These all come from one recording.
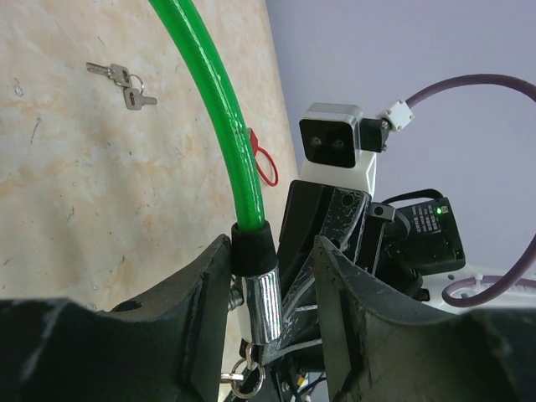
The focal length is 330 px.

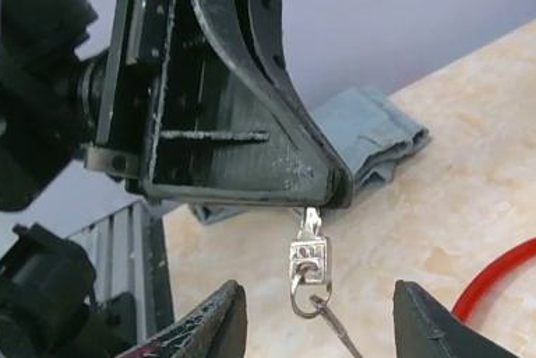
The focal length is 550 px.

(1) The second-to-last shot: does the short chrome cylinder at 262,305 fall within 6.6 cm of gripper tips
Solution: Yes.
